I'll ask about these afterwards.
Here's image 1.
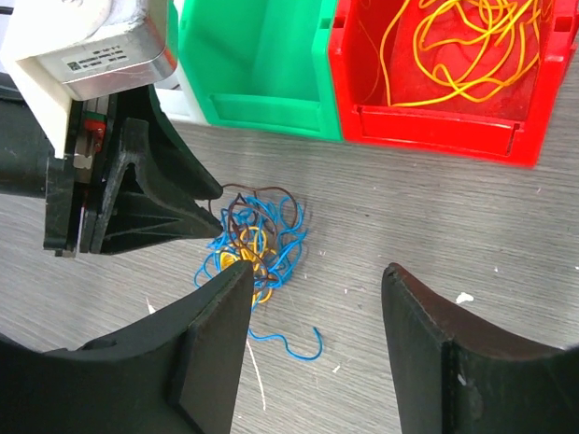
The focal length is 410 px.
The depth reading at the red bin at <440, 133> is 23.3 centimetres.
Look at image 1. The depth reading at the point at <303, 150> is 32.4 centimetres.
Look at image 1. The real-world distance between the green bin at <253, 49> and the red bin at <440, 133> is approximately 18.8 centimetres.
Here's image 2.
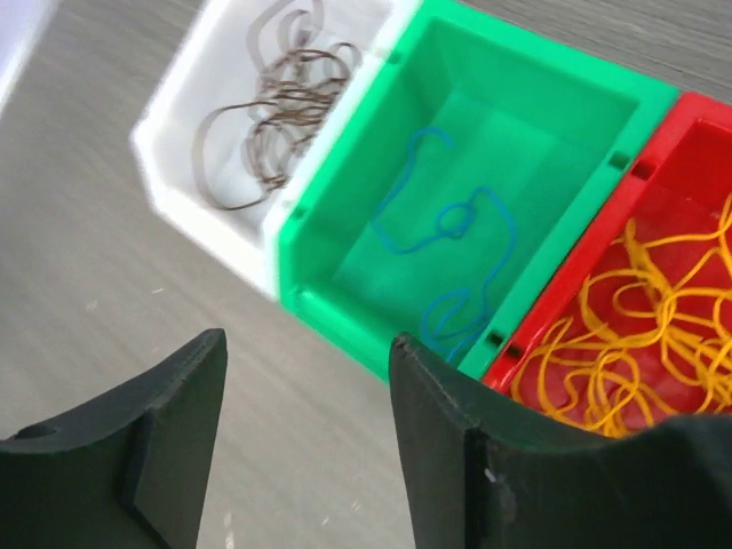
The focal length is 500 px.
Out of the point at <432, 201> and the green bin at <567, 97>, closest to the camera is the green bin at <567, 97>.
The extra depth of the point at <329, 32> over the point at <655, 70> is 5.8 centimetres.
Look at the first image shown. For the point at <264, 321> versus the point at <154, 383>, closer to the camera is the point at <154, 383>.
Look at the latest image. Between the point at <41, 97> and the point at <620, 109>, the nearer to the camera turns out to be the point at <620, 109>.
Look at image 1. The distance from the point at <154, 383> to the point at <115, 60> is 12.0 centimetres.
